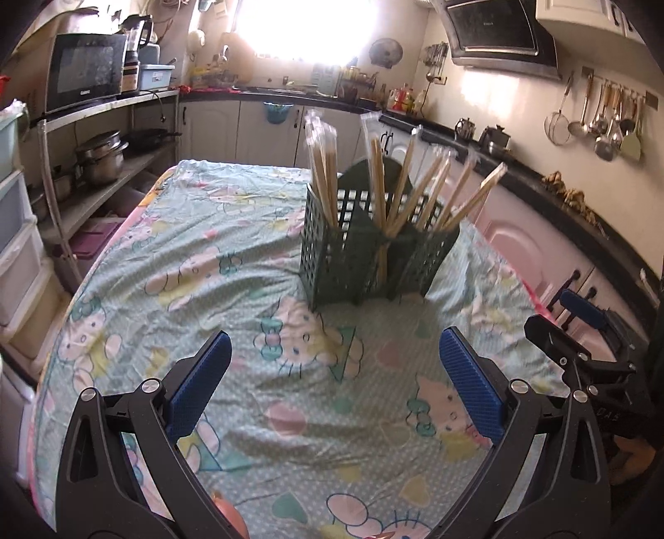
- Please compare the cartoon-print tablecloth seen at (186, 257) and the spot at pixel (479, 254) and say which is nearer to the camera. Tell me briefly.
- The cartoon-print tablecloth seen at (186, 257), I think.
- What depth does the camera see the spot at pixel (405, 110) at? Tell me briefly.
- I'd estimate 1644 millimeters.
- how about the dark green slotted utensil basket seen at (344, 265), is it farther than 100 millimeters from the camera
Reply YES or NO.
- YES.
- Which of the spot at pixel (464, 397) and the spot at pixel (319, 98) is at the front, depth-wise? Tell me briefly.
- The nearer one is the spot at pixel (464, 397).
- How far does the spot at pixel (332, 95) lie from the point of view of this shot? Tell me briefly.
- 1785 millimeters, roughly.
